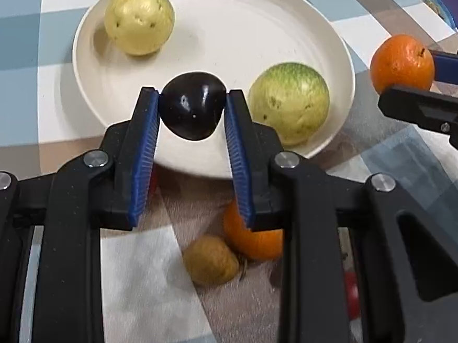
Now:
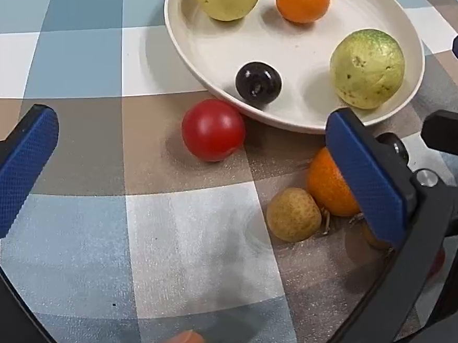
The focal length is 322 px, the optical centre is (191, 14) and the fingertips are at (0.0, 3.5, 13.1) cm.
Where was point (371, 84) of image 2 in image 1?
[290, 125]
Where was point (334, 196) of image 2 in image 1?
[248, 242]
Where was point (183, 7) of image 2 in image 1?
[95, 42]
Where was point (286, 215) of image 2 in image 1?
[202, 262]
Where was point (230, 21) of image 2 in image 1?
[143, 55]
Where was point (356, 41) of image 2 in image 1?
[272, 79]
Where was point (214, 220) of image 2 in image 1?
[134, 265]
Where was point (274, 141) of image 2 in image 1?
[192, 184]
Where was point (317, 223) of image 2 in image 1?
[233, 270]
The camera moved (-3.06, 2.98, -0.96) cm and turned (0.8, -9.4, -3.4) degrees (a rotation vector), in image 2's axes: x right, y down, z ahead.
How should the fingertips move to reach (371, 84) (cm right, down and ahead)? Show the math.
Match in image 1: (290, 125)
Lens distortion: noticeable, but triangulation still works here
Without the rotation = (290, 125) rotated by (-0.8, 9.4, 3.4) degrees = (345, 145)
Parallax in y = 145 - 84 = 61 px
Pixels from centre = 145 - 14 = 131 px
Depth = (focal length · move down - pixels from centre · move ahead) / parallax = (322 · 2.98 - 131 · (-0.96)) / 61 = (959.56 - (-125.76)) / 61 = 1085.32 / 61 = 17.8 cm
Right of the camera ≈ 11.4 cm
Down from the camera ≈ 4.5 cm
From the fingertips = (right, down, depth) - fingertips = (11.4, 4.5, 17.8) - (0.0, 3.5, 13.1) = (11.4, 1.0, 4.7) cm
Between the fingers? no
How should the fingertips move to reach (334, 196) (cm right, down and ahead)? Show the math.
Match in image 1: (248, 242)
Lens distortion: too large to triangulate
Depth ≈ 13.6 cm
Right of the camera ≈ 7.5 cm
Down from the camera ≈ 9.5 cm
From the fingertips = (right, down, depth) - fingertips = (7.5, 9.5, 13.6) - (0.0, 3.5, 13.1) = (7.5, 6.0, 0.5) cm
Between the fingers? no
